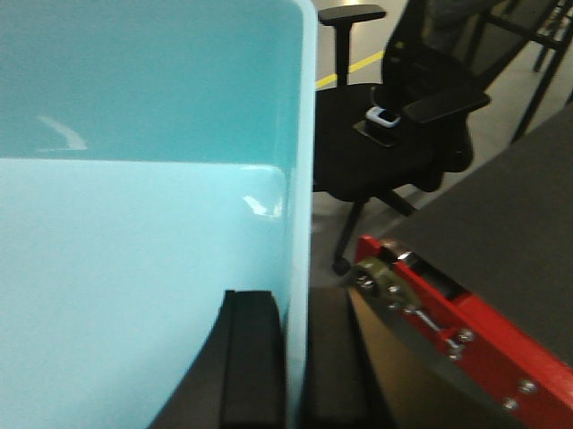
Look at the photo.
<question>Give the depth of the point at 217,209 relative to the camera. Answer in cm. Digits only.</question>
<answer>23.4</answer>
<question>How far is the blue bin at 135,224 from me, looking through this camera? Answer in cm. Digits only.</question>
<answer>22.5</answer>
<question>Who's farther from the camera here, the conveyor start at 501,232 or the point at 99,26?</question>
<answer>conveyor start at 501,232</answer>
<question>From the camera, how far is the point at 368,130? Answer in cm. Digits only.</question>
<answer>144.4</answer>
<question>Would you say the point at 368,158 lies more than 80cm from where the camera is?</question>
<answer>Yes</answer>
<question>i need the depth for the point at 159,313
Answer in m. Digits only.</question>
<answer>0.199</answer>
